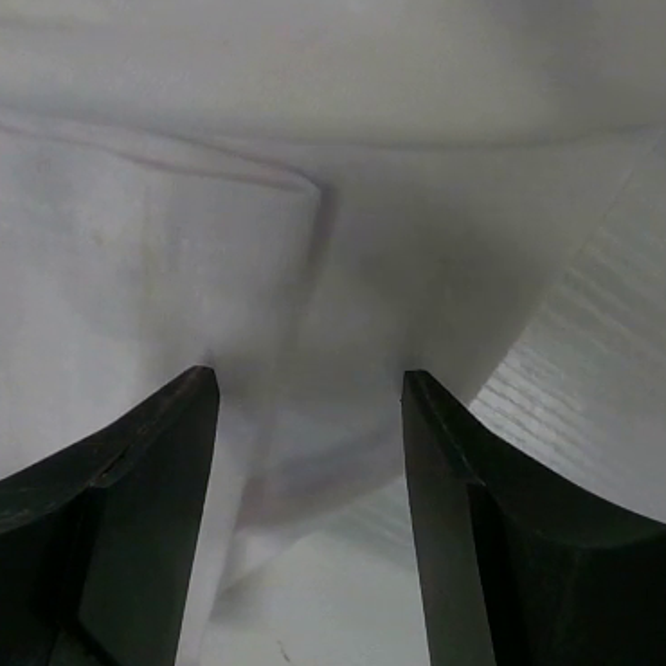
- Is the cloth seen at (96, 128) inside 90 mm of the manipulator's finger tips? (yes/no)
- Yes.
